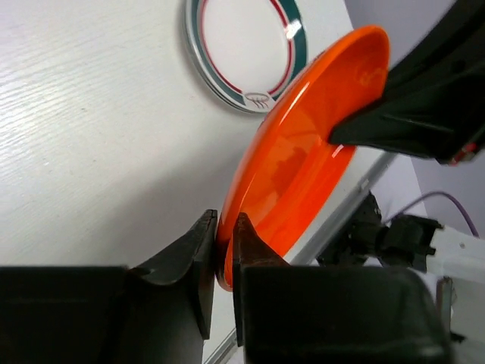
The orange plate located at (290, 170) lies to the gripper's right.
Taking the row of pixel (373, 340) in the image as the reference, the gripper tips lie above it.
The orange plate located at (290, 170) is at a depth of 8.3 inches.
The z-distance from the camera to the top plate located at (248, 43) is 16.0 inches.
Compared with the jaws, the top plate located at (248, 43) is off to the right.
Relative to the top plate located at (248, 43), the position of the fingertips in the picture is lower.
